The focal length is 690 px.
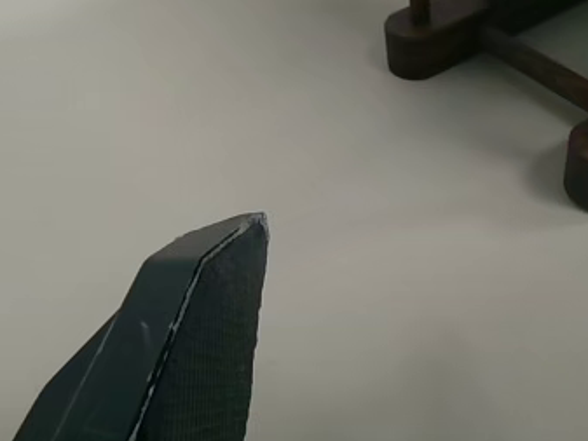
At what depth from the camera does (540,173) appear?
21.2cm

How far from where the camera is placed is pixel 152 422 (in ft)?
0.209

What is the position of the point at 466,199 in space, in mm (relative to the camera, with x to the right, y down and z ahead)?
(53, -6, 208)

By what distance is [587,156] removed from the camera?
189mm

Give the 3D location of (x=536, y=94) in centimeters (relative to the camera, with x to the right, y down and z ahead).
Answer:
(8.8, -4.6, 24.2)

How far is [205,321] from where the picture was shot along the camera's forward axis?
7.7 centimetres

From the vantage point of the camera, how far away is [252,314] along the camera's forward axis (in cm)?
9.7

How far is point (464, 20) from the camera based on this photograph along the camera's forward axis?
0.254 metres

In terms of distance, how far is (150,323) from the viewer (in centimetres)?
7.1

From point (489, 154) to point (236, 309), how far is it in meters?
0.155

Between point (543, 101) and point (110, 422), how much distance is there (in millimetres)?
214

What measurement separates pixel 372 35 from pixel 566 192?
11.6cm

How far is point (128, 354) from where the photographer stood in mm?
68

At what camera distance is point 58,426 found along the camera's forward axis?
0.065m

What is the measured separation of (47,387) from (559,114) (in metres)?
0.208

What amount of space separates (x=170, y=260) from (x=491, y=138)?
172 millimetres

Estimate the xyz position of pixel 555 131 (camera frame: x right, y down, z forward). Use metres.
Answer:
(0.089, -0.030, 0.226)
